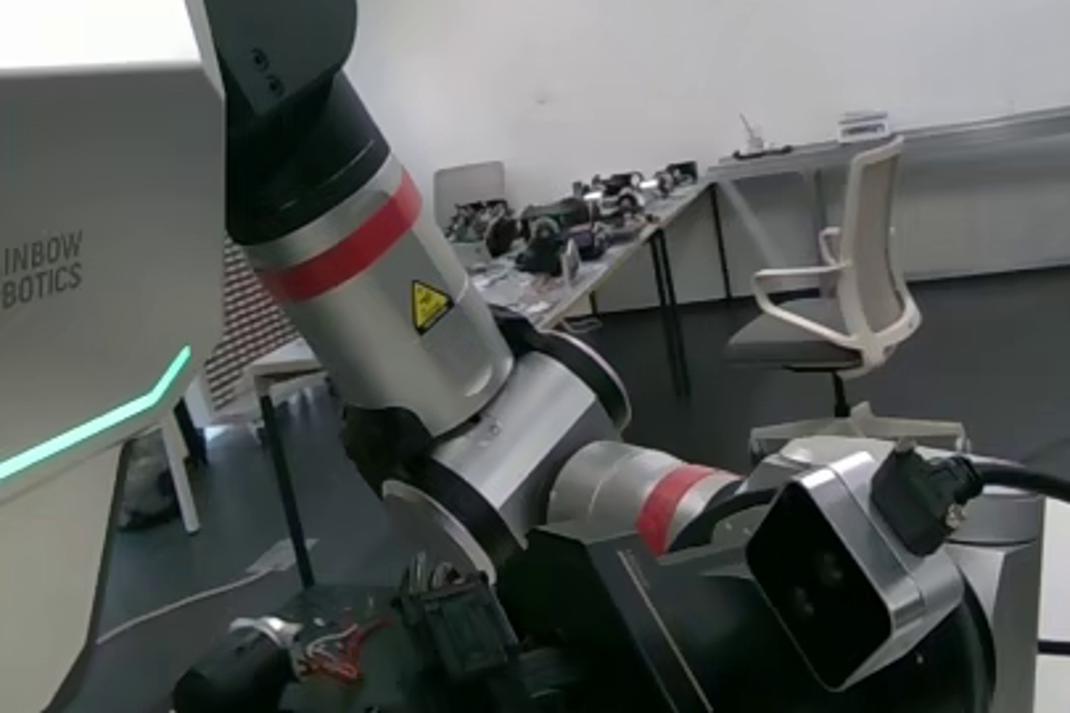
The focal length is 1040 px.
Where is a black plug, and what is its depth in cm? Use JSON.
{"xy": [918, 500], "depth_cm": 22.5}
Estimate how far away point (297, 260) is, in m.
0.468
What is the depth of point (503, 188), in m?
5.243
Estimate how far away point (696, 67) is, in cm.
506.3
